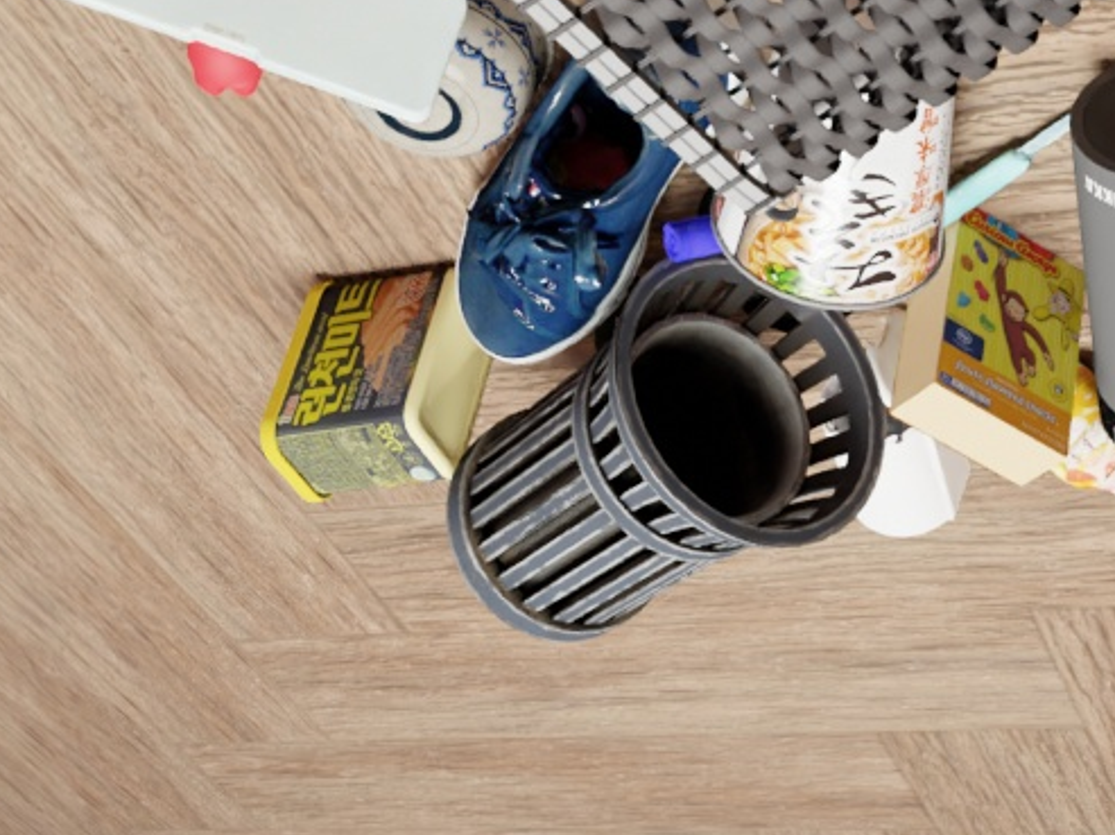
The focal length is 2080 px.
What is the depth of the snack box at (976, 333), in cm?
112.2
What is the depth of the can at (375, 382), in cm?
124.7
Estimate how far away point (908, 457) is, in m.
1.19
